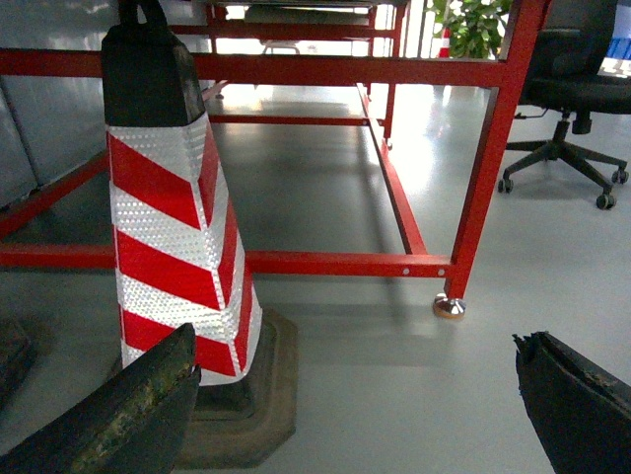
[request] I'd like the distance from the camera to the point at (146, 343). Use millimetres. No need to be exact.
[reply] ~583 mm
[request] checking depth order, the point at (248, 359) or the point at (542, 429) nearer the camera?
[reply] the point at (542, 429)
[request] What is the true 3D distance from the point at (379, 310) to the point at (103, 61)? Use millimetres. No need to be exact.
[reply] ~796 mm
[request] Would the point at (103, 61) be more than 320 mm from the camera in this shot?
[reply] yes
